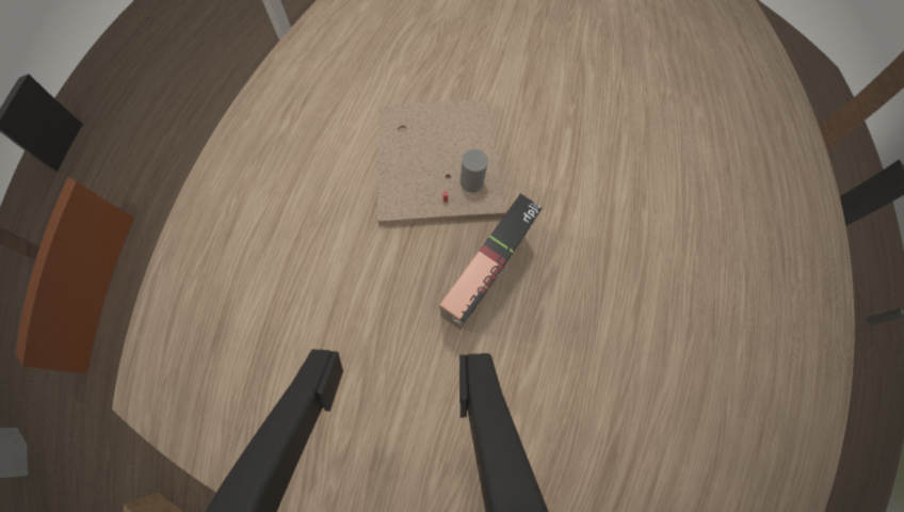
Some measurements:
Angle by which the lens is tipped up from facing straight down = 17°
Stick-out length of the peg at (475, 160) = 37 mm
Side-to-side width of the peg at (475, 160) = 21 mm
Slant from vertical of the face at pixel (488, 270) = 90°
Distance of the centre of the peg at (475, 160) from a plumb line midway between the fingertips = 161 mm
